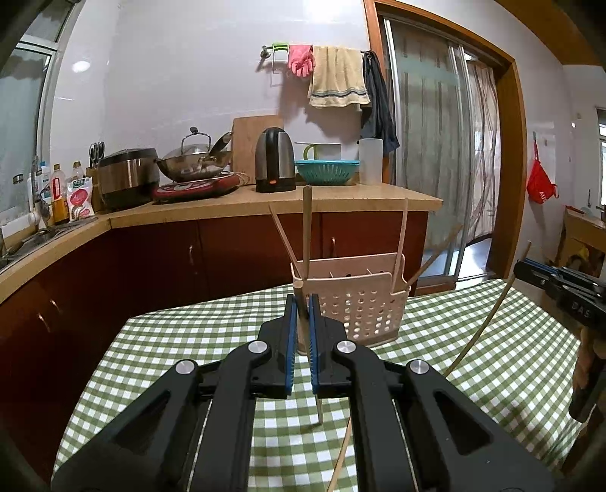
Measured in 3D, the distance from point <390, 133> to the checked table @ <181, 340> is 121.5 centimetres.
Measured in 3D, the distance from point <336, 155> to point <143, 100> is 116.6 centimetres.
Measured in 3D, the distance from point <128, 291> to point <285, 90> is 117.9 centimetres.
